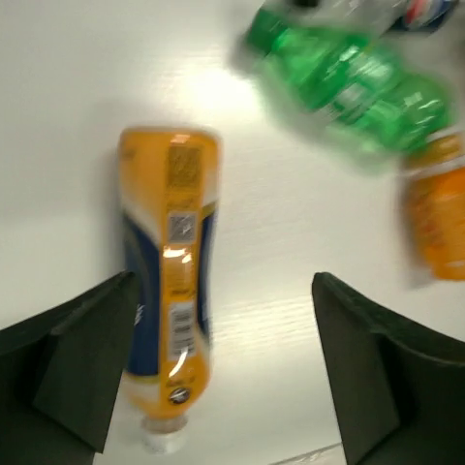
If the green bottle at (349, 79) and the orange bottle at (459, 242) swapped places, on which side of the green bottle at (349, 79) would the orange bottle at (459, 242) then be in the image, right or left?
Left
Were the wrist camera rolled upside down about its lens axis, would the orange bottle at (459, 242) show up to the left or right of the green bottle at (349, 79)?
Left
